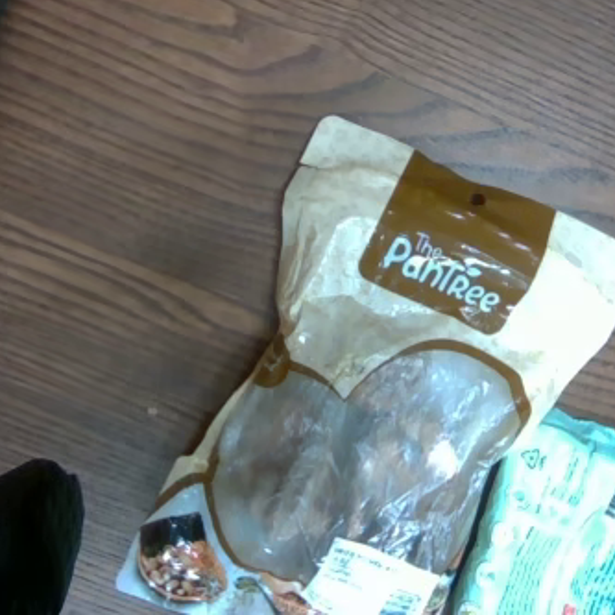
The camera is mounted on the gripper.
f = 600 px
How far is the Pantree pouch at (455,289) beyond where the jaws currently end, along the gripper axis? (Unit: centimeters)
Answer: 15.5
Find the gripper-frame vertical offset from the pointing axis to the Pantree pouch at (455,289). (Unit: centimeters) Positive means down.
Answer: 4.0
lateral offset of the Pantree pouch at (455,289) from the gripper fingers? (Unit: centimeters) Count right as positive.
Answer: 3.9
